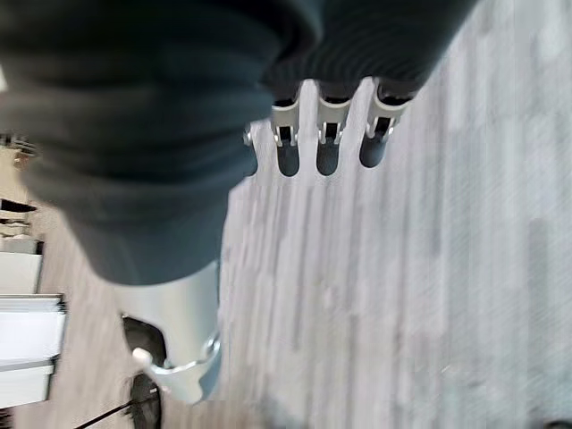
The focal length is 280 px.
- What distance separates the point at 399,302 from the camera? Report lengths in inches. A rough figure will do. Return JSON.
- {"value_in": 27}
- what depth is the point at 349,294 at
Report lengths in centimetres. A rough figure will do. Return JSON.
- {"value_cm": 78}
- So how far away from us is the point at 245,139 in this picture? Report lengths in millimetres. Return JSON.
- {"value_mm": 65}
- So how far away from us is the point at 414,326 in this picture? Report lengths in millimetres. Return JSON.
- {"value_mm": 644}
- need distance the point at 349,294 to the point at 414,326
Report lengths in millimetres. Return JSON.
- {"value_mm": 183}
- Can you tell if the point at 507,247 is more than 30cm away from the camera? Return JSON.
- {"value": true}
